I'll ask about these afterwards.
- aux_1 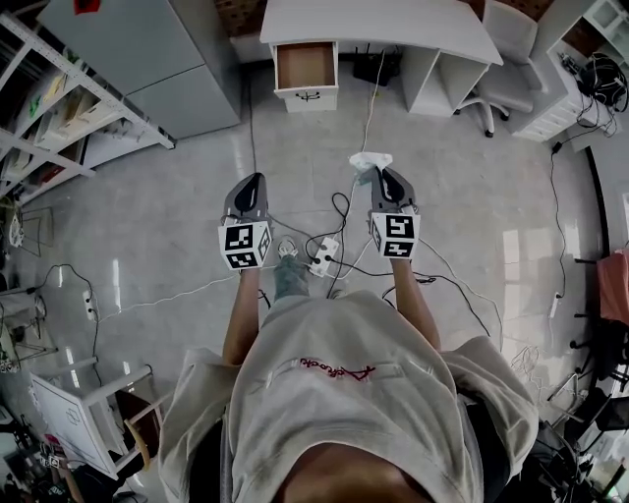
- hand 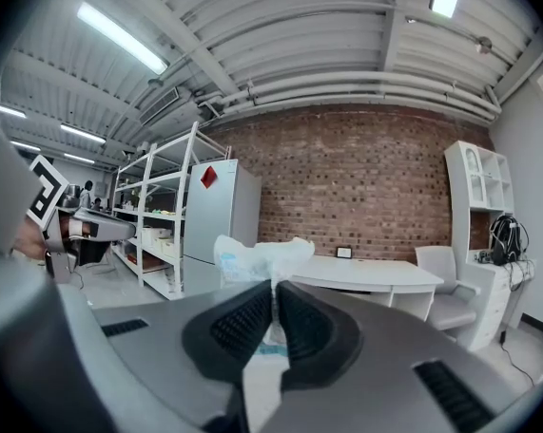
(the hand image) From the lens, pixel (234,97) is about 1.4 m away.
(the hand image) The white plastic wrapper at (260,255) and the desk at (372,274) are 1.1 m apart.
